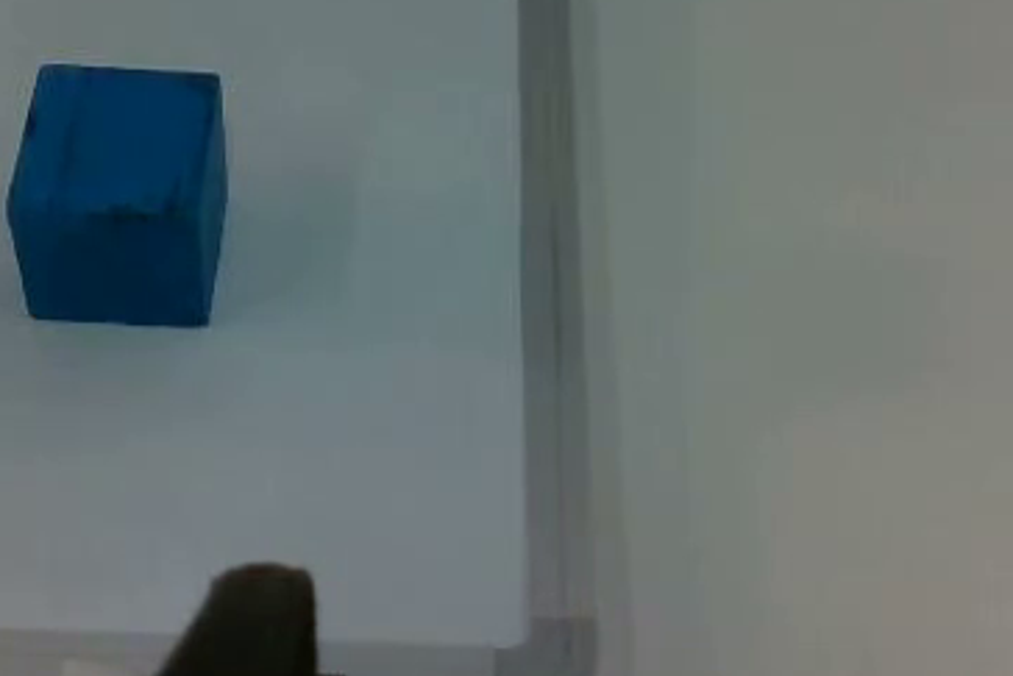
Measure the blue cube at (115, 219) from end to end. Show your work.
Physical size ≈ 6.9 cm
Edge pixels: (110, 322), (124, 69)
Size in the image = √((124 - 110)² + (322 - 69)²) = 253 px
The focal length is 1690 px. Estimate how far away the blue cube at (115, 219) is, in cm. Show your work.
Depth = focal length × physical size / size in the image = 1690 × 6.9 / 253 = 46.1 cm
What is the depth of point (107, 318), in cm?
46.2
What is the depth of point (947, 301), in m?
0.476
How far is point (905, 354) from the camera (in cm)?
46.5
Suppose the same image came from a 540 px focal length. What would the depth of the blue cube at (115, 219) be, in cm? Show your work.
Depth = focal length × physical size / size in the image = 540 × 6.9 / 253 = 14.7 cm
